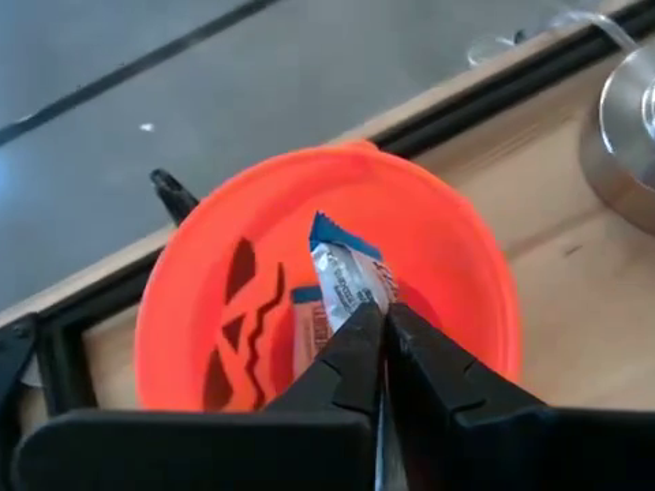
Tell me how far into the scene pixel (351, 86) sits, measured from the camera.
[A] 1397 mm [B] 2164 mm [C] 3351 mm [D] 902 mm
[A]
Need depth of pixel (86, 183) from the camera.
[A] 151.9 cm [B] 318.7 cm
[A]
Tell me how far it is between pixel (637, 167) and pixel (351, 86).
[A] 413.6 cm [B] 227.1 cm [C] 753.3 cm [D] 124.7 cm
[D]
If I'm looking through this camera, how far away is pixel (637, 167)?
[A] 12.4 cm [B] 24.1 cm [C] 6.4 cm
[B]
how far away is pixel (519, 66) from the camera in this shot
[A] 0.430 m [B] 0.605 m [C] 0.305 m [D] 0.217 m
[C]
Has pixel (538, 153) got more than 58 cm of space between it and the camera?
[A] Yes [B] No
[B]
